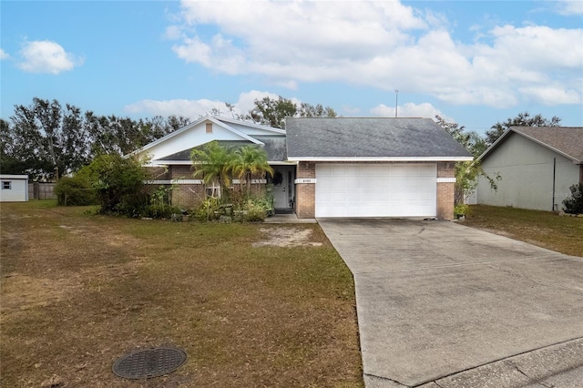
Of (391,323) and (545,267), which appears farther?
(545,267)

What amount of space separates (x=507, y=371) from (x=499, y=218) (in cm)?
1505

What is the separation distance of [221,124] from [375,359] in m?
18.3

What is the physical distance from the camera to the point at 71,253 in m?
9.00

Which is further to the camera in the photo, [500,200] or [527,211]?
[500,200]

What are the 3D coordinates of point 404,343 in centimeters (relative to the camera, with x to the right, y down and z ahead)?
(117, 156, 412)

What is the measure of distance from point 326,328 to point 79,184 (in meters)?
28.2

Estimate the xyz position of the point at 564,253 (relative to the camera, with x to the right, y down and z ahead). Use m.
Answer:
(6.13, 1.34, 8.88)

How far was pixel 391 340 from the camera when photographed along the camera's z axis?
4.21 m

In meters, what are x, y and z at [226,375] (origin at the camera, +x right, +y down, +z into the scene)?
(-0.57, 1.58, 3.44)

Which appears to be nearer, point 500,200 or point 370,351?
point 370,351

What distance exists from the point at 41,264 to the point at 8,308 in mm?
2955

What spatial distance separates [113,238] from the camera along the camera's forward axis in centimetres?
1134

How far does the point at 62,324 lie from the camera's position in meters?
4.63

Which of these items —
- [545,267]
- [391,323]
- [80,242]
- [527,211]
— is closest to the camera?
[391,323]

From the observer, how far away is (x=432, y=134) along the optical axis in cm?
1761

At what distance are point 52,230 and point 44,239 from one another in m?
2.02

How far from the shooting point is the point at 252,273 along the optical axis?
23.0 feet

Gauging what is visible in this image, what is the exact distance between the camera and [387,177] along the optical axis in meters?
15.9

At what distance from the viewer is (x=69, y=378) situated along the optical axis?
3434 millimetres

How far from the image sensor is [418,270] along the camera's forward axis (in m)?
7.32

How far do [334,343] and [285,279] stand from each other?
256 cm

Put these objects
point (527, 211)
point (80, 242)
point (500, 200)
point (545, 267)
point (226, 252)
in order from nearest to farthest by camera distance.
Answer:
point (545, 267), point (226, 252), point (80, 242), point (527, 211), point (500, 200)
